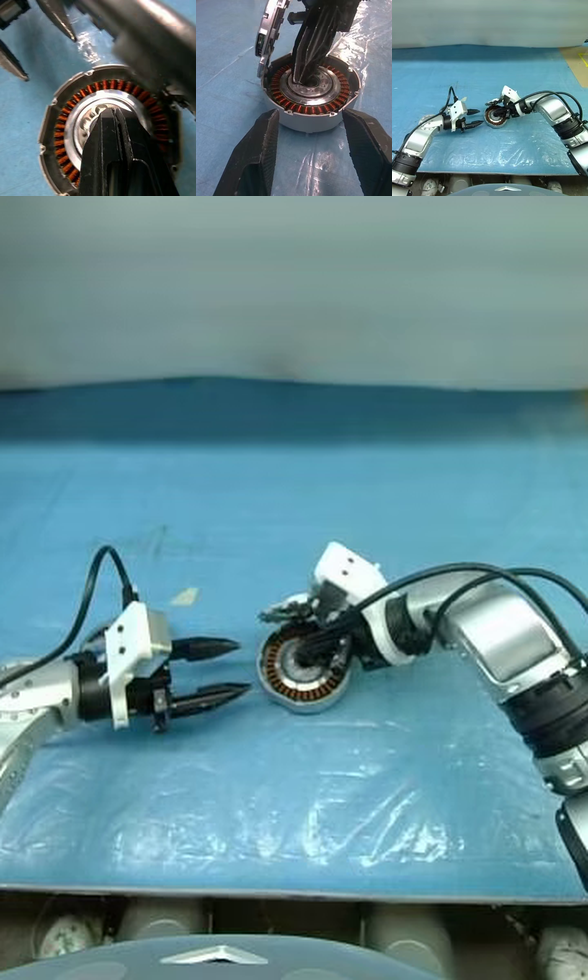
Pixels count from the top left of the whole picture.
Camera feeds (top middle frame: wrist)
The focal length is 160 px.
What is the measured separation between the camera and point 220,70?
209 mm

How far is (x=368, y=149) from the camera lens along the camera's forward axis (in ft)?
0.23

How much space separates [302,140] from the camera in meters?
0.14

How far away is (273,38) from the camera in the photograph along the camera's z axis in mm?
114

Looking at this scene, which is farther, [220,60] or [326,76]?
[220,60]

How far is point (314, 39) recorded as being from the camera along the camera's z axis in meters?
0.13

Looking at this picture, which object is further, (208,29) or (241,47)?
(208,29)

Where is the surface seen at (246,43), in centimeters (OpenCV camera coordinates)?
(-7.7, -9.0, 26.0)

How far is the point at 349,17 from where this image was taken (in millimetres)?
153

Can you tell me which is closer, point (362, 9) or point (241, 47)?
point (241, 47)

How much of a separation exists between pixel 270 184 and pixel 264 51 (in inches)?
3.39

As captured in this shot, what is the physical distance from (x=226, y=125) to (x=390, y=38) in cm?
29.6

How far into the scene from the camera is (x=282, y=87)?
147 mm

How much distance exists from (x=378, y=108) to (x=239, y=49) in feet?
0.68

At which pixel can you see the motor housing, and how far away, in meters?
(310, 96), 0.140 meters

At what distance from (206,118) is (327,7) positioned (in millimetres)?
150

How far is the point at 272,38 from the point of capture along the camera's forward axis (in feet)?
0.37

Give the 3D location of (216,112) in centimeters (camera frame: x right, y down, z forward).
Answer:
(-7.9, 1.4, 16.1)
